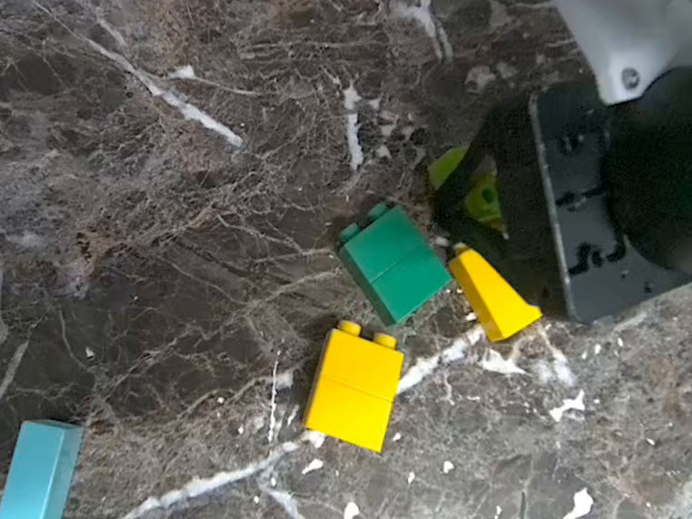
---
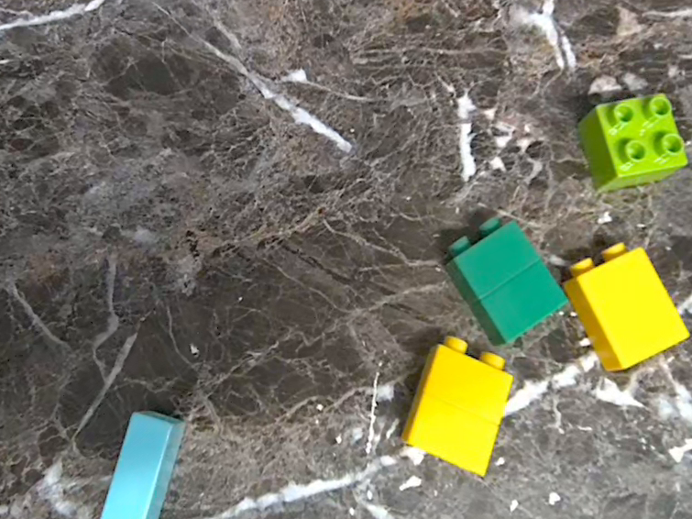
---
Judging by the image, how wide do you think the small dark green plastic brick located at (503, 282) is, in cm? 3.6 cm
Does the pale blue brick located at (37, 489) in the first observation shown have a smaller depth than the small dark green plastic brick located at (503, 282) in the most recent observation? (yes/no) Yes
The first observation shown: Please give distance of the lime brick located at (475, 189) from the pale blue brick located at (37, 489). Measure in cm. 19.4 cm
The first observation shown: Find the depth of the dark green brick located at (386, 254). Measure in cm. 26.4 cm
